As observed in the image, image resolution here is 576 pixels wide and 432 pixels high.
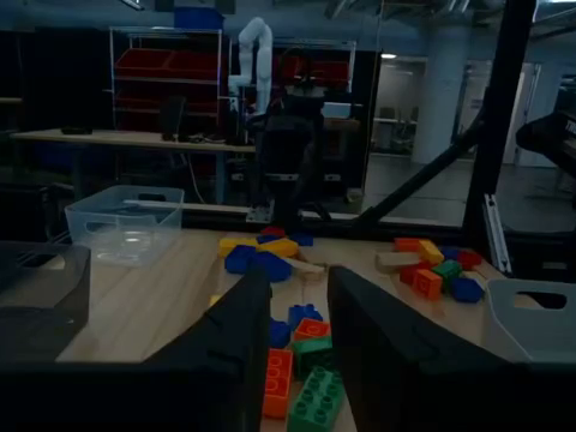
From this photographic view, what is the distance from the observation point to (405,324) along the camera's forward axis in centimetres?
7.1

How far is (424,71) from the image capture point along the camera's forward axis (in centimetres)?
402.6

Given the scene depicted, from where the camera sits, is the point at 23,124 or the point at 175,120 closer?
the point at 175,120

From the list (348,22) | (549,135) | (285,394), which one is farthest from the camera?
(348,22)

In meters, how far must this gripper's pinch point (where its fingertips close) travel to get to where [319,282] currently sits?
0.476

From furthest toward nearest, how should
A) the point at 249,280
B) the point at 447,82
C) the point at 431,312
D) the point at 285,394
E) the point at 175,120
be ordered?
the point at 447,82
the point at 175,120
the point at 431,312
the point at 285,394
the point at 249,280

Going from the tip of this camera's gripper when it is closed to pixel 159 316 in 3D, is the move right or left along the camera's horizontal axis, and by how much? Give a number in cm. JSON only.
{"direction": "left", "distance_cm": 16.0}

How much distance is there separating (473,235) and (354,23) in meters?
3.522

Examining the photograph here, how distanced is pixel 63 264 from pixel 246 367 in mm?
457

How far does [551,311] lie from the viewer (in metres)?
0.435

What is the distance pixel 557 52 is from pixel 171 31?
378.0cm

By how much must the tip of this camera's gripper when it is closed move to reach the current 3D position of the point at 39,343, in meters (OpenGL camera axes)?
(-0.228, -0.094, -0.224)

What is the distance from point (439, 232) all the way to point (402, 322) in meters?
0.794

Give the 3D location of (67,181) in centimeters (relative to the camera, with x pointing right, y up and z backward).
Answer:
(-193.7, 30.1, -330.8)

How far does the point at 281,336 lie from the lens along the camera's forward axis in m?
0.407

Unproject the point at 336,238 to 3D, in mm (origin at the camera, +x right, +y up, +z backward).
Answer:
(95, -44, -774)

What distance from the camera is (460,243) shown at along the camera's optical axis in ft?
2.561

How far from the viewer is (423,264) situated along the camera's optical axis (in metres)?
0.628

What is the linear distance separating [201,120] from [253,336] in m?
3.129

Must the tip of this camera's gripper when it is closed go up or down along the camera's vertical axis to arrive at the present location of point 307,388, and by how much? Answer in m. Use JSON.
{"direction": "down", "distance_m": 0.127}

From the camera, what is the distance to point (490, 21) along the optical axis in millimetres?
3971

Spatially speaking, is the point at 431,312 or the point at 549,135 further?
the point at 549,135

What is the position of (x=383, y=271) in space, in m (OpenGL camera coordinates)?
(0.152, -0.090, -0.631)

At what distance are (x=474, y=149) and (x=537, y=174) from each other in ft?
12.387

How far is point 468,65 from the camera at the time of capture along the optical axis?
4.002 metres

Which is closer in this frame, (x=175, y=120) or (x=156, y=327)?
(x=156, y=327)

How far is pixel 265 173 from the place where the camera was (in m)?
0.605
